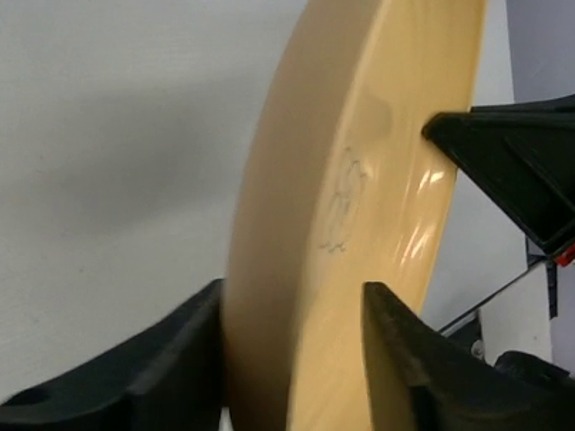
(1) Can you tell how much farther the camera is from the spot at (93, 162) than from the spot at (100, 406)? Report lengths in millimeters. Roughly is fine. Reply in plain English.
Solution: My estimate is 296 mm.
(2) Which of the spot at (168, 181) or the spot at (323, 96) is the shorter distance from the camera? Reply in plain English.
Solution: the spot at (323, 96)
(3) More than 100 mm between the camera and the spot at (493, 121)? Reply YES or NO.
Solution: YES
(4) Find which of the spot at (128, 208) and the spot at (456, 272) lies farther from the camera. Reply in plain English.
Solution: That's the spot at (456, 272).
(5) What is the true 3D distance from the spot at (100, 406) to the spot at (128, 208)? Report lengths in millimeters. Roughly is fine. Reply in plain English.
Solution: About 326 mm apart.
